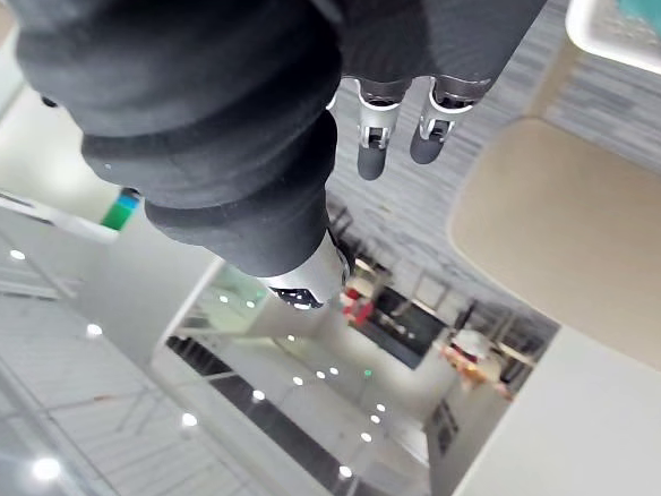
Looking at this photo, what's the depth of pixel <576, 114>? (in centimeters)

~103.3 cm

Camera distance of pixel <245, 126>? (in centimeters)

~6.1 cm

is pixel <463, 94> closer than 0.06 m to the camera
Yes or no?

no

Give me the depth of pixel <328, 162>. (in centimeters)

~8.1 cm

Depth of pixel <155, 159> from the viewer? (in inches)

~2.4 in

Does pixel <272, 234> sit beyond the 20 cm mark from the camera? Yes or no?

no

